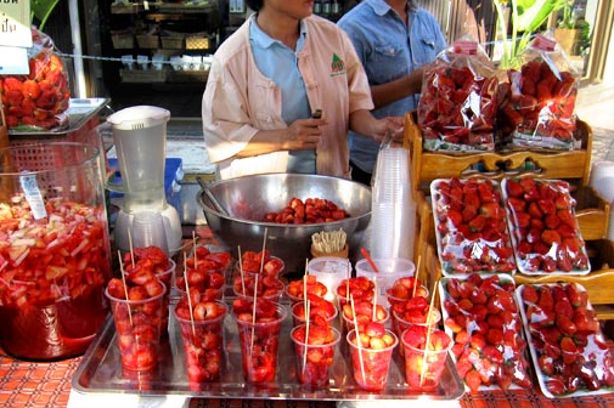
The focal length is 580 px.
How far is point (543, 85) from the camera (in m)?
1.50
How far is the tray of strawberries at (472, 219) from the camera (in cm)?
143.5
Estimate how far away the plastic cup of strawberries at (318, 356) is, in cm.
121.4
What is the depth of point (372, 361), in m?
1.20
